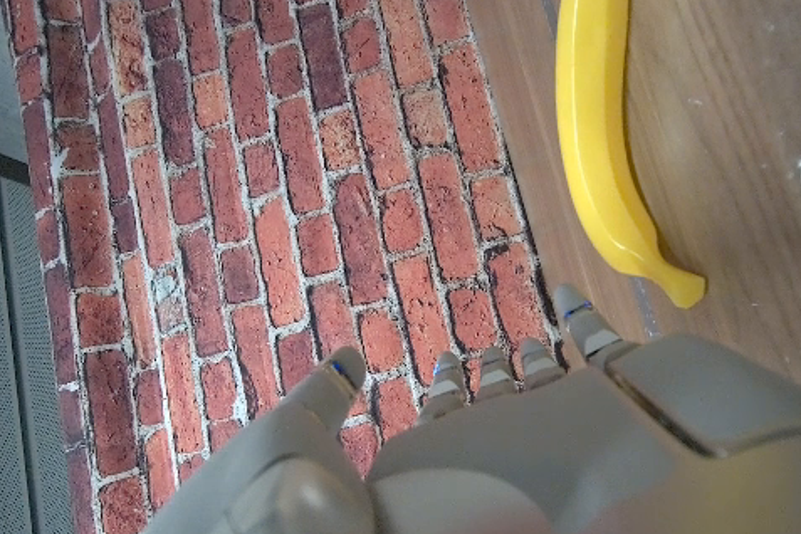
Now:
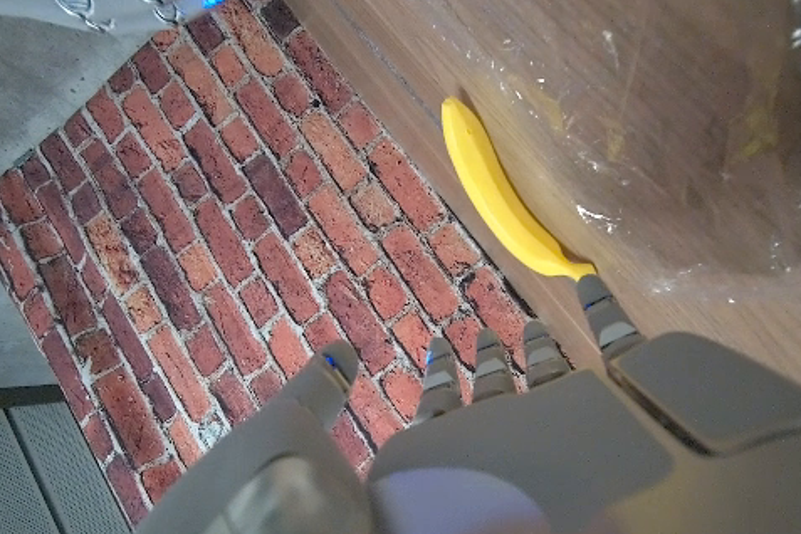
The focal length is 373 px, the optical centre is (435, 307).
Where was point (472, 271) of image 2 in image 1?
[506, 242]
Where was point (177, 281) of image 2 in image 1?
[183, 107]
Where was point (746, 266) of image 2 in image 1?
out of view
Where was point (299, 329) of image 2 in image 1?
[293, 219]
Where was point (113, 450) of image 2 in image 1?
[57, 258]
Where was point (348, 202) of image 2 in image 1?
[399, 100]
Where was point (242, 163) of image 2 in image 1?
[299, 5]
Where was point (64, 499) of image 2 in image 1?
[26, 289]
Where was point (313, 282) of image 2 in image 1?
[326, 174]
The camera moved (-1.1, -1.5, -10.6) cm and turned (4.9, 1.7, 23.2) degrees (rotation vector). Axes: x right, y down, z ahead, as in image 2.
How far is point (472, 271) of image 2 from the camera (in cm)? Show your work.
In image 1: (506, 242)
Lens distortion: small
Without the rotation = (506, 242) rotated by (-4.9, -1.7, -23.2) degrees = (470, 254)
Shift in y = 254 - 271 = -17 px
Pixels from centre = 254 - 307 = -53 px
Depth = (focal length × move down - pixels from centre × move ahead) / shift = (373 × (-1.5) - (-53) × (-10.6)) / (-17) = (-559.5 - 561.8) / (-17) = -1121.3 / (-17) = 66.0 cm
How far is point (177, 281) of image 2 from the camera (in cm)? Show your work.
In image 1: (183, 107)
Lens distortion: small, but non-square pixels can throw off triangulation
Estimated depth ≈ 74.5 cm
